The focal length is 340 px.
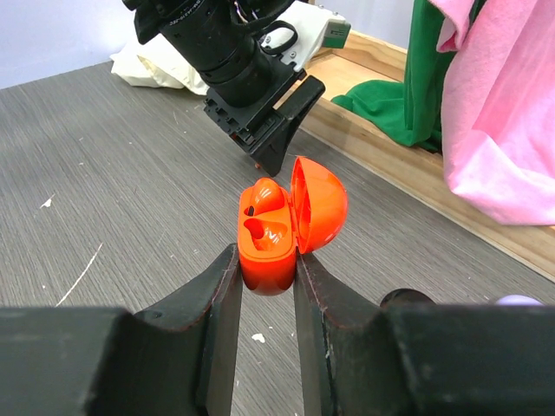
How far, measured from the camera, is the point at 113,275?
12.18 inches

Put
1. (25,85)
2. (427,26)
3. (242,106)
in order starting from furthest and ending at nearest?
(25,85) → (242,106) → (427,26)

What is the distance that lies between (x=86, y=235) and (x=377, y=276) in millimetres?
288

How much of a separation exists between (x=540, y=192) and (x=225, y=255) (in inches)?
11.40

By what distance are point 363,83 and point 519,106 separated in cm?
24.6

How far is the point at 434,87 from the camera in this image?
30.4cm

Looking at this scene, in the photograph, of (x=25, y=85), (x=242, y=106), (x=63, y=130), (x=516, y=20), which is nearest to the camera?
(x=516, y=20)

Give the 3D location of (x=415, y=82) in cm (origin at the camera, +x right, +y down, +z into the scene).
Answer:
(12.9, -11.7, 30.6)

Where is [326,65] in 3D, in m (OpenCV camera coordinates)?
(0.096, -0.261, 0.605)

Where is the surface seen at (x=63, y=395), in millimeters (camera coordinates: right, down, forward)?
(-18, 16, 30)

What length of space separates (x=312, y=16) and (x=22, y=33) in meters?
0.534

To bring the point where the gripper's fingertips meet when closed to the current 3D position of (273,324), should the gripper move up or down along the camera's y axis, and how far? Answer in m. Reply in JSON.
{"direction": "down", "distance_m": 0.075}

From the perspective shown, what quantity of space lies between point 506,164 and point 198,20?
0.274m

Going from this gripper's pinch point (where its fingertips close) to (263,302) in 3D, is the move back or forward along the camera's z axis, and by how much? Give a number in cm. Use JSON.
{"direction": "forward", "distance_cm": 14.4}

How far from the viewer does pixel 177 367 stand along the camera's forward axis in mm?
53

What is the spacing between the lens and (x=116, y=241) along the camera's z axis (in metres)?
0.336

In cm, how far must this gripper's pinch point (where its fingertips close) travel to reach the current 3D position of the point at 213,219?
21.7

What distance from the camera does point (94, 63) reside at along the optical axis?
2.147 ft

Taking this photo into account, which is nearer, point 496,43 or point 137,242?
point 496,43

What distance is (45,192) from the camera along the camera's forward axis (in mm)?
381

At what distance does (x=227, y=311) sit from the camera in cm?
9.8

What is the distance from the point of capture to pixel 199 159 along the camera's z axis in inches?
16.79

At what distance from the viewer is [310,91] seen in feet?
1.069

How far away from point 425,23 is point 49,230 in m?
0.393

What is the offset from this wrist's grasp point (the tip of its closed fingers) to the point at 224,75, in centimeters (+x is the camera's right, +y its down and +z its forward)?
(-3.8, -13.0, 13.1)

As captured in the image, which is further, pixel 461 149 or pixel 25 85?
pixel 25 85

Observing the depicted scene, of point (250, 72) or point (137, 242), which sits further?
point (137, 242)
